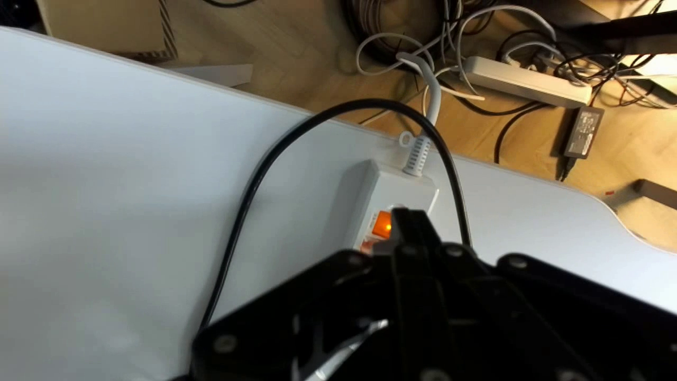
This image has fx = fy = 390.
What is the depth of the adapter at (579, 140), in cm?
98.5
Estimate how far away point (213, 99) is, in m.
0.295
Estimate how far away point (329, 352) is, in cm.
11.3
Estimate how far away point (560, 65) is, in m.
0.947
